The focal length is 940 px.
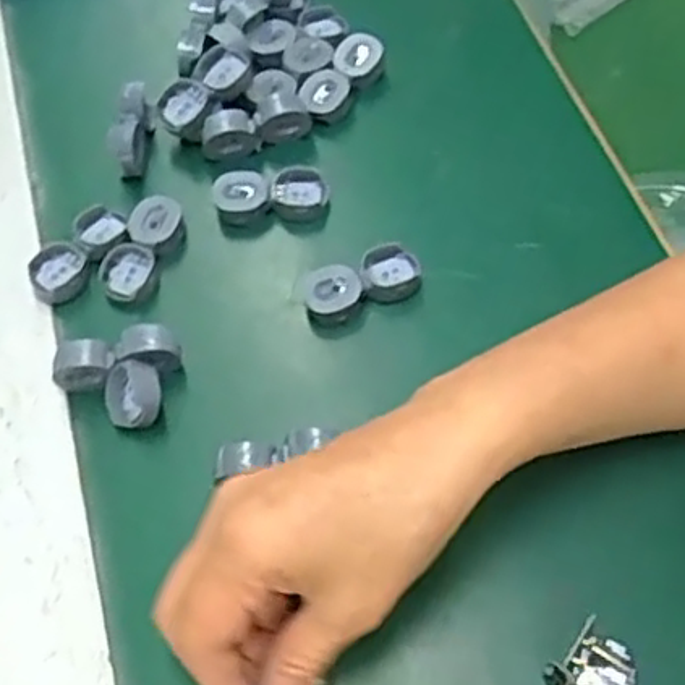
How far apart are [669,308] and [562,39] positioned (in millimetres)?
1199

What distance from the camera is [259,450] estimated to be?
0.40m

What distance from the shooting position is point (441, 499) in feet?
1.07

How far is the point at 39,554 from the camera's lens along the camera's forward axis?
408mm

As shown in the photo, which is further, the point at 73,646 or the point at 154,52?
the point at 154,52

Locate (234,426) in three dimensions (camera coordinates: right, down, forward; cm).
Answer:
(-5.1, 3.9, 44.6)

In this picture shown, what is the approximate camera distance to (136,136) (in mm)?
486

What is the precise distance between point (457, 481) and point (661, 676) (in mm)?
121

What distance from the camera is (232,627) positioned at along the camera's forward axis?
32.9 centimetres

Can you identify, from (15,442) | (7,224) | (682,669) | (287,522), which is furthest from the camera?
(7,224)

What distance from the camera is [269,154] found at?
0.50 metres

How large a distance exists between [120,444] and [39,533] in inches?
2.00

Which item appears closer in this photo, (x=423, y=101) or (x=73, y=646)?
(x=73, y=646)

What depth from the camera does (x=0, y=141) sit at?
1.678ft

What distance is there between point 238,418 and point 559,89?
0.820ft

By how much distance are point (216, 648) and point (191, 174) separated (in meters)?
0.27

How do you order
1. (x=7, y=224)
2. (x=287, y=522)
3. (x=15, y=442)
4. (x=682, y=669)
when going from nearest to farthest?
(x=287, y=522), (x=682, y=669), (x=15, y=442), (x=7, y=224)

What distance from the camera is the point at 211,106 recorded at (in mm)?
496

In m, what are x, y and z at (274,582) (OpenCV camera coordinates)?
(-0.023, 0.080, 0.322)

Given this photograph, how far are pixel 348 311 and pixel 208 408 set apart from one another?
8.1 centimetres

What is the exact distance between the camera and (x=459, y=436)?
0.33 m

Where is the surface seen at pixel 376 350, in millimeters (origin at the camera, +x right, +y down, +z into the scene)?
(16, 4, 462)
